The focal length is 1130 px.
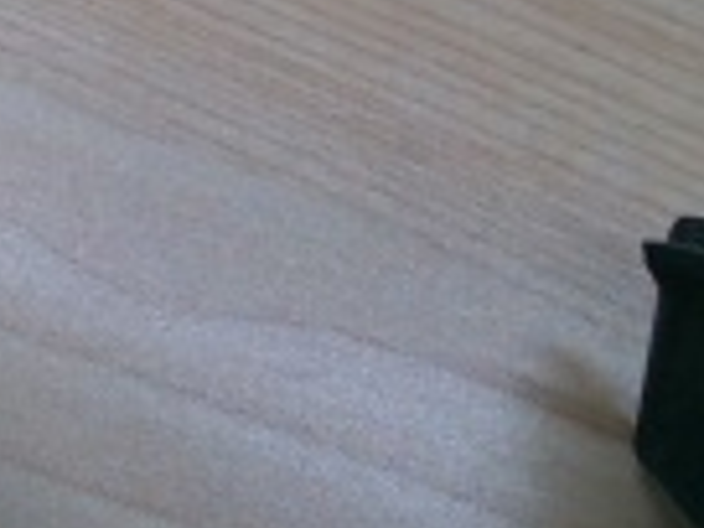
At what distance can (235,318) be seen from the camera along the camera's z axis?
0.359ft

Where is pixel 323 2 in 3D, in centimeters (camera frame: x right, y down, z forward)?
(-0.4, -3.0, 12.8)

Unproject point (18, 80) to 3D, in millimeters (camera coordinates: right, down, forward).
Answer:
(-36, -20, 116)

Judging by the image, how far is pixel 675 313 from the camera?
0.300 ft

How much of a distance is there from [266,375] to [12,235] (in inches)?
1.12

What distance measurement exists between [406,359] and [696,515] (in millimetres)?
27

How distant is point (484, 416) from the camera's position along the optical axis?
0.363 feet

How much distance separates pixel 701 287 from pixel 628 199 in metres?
0.037

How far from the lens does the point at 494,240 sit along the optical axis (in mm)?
119

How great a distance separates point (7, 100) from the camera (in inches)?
4.52

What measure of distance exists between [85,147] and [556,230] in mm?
49

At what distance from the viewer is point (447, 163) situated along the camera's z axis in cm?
12.2

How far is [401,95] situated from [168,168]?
0.027m

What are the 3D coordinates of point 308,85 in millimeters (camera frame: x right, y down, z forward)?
(-5, -19, 123)

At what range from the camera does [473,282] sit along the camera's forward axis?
0.382 feet

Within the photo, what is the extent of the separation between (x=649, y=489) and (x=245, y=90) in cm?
5.5

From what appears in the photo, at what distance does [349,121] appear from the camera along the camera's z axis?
122 millimetres

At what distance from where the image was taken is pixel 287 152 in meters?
0.119
